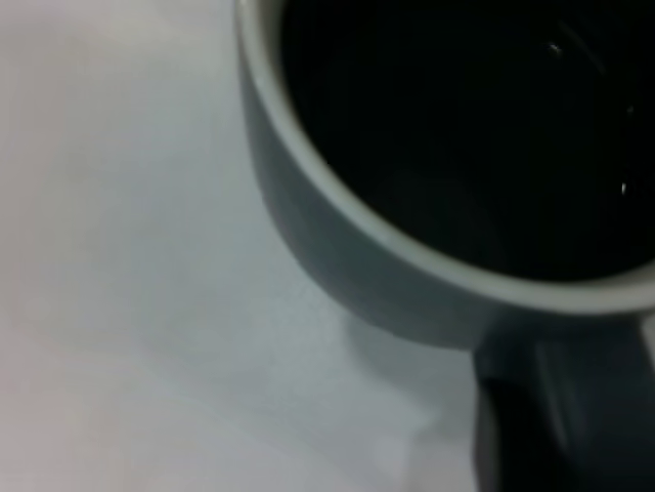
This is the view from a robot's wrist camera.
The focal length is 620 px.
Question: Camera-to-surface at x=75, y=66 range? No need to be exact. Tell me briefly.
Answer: That's 190 mm.

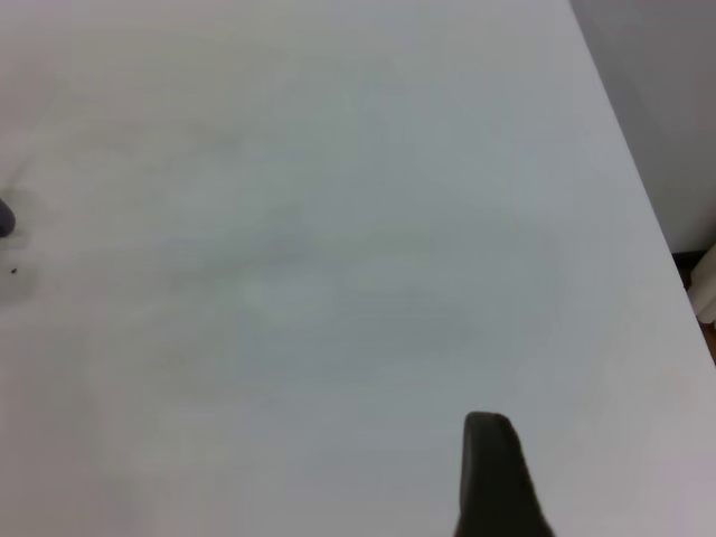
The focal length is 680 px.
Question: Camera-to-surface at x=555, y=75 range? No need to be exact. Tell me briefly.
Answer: That's 633 mm.

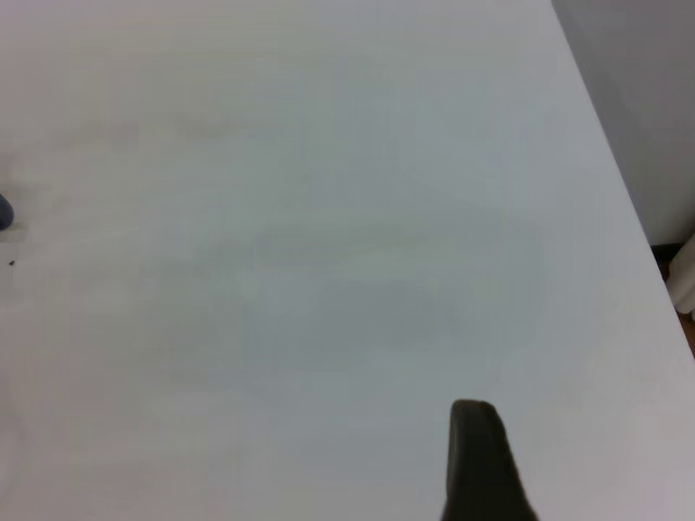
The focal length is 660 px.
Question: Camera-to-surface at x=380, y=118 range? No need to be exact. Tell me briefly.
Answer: That's 606 mm.

